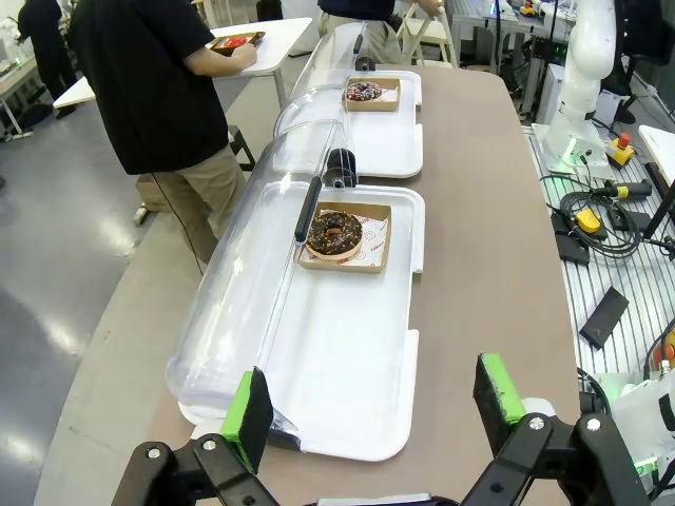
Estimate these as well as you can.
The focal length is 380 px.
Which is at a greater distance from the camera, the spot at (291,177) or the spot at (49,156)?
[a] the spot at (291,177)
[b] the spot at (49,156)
[b]
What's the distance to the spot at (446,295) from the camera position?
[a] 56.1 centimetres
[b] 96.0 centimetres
[a]
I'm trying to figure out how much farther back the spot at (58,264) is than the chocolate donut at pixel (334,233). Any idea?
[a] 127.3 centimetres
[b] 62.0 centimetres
[a]
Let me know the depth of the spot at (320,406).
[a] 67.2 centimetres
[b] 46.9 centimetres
[b]
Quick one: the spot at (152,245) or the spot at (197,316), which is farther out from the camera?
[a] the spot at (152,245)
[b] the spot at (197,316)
[a]
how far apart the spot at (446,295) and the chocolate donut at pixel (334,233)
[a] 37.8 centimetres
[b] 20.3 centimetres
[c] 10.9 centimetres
[b]
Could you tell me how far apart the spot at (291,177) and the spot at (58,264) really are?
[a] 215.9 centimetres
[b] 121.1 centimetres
[a]
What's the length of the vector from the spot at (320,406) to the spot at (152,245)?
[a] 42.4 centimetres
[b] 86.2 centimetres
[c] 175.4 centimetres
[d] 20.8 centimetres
[c]
